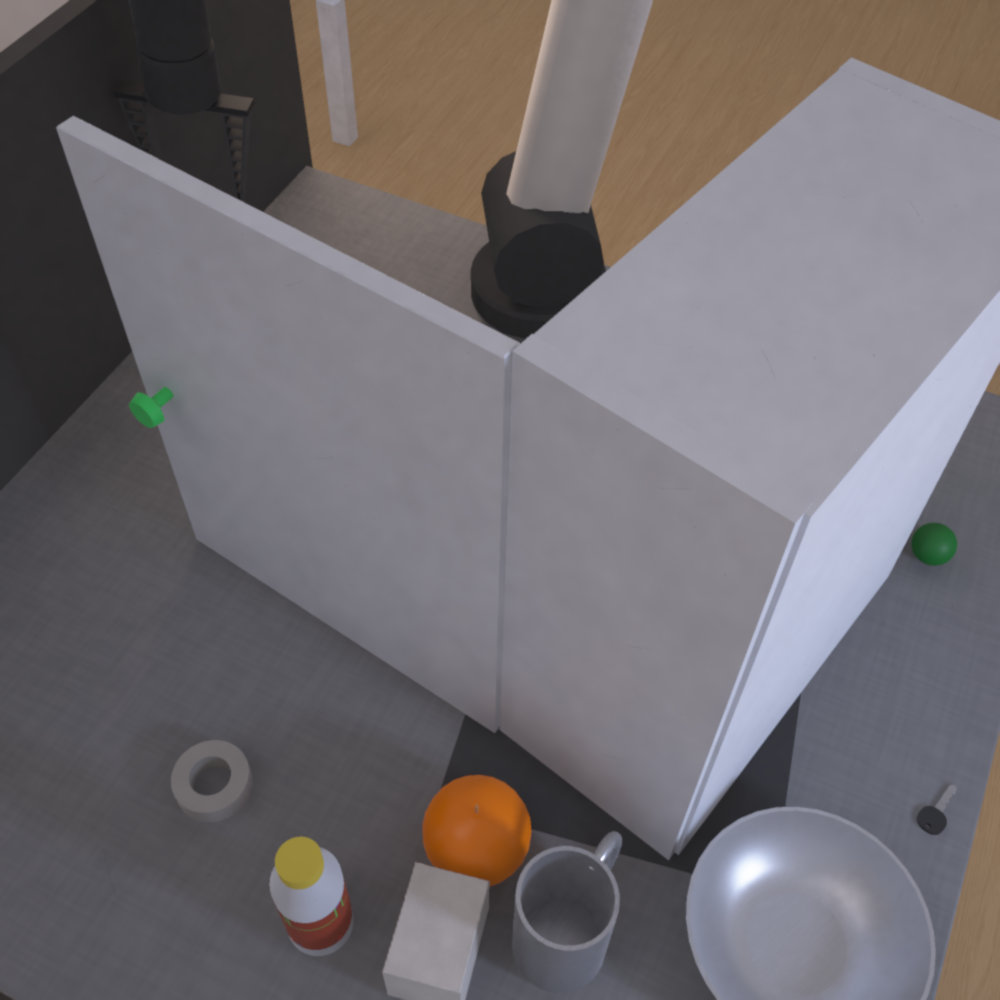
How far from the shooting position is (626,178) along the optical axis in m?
2.769

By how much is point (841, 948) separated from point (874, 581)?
289 millimetres

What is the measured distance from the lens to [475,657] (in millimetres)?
854

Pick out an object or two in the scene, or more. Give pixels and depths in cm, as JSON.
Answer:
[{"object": "box", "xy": [436, 935], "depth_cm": 78.0}]

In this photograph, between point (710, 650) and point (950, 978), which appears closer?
point (710, 650)

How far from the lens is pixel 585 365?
58.2cm

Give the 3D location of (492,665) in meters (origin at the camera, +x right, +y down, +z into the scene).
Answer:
(-0.005, 0.121, 0.846)

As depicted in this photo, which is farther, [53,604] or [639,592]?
[53,604]

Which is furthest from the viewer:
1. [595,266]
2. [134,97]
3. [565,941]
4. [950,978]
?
[950,978]

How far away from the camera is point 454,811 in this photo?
821mm

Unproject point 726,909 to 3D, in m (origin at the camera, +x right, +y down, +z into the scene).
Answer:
(0.165, 0.299, 0.844)

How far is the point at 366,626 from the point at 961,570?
53.3cm

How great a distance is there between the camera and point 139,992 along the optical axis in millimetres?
813

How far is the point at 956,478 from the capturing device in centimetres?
110.0

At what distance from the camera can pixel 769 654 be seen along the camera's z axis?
0.671 m

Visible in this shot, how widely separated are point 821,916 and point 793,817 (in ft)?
0.239

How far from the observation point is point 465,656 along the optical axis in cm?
86.4

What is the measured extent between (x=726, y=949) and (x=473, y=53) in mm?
2715
